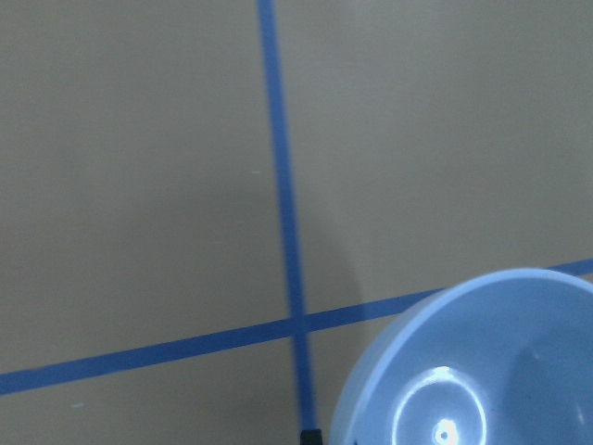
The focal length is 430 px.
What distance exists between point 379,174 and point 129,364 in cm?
17.1

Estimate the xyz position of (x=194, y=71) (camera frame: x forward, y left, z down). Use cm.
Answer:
(23.5, 5.6, -8.3)

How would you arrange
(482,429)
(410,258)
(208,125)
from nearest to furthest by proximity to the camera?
(482,429) → (208,125) → (410,258)

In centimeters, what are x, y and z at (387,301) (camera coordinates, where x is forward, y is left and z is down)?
(25.1, -5.3, 4.5)

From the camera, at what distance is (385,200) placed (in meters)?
0.255

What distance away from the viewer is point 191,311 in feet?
0.739

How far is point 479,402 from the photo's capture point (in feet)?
0.677

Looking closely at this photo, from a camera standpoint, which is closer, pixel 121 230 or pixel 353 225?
pixel 121 230

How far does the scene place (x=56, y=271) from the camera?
0.213 m

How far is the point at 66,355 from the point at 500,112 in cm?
29.0

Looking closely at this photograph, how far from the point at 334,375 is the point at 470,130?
17.2 cm

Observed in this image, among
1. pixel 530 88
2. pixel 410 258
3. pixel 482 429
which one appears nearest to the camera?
pixel 482 429

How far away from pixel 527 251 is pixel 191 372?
219mm

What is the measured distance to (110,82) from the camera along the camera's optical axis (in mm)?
226

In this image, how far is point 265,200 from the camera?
239 millimetres

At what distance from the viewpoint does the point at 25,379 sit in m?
0.206

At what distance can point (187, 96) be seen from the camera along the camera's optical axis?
9.19 inches

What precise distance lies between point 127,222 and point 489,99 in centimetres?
23.3

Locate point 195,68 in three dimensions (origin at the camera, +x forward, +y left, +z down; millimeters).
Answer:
(236, 55, -86)

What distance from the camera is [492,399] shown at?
0.205 m

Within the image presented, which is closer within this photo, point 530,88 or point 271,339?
point 271,339

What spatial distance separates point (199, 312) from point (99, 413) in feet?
0.222
